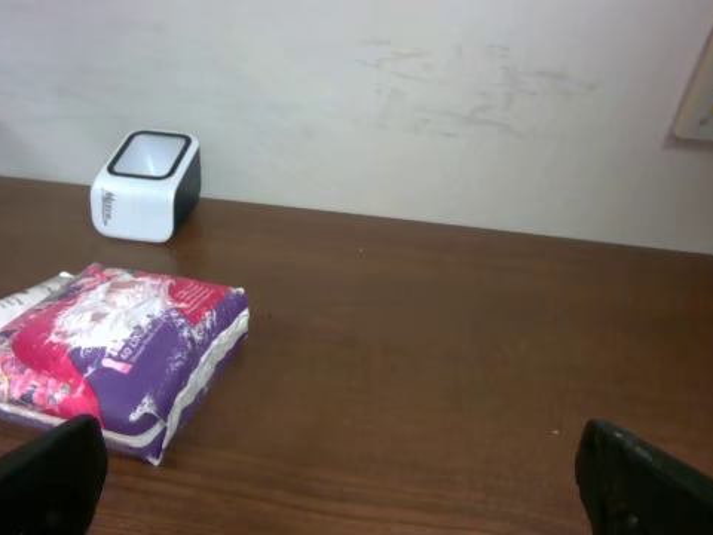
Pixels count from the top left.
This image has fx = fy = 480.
Measured sideways from the fingers, the position of the purple-red pack at column 113, row 351 is 5.1 inches to the left.
In the pointing direction, the distance still to close between the jaws and the purple-red pack at column 113, row 351 is 6.2 inches.
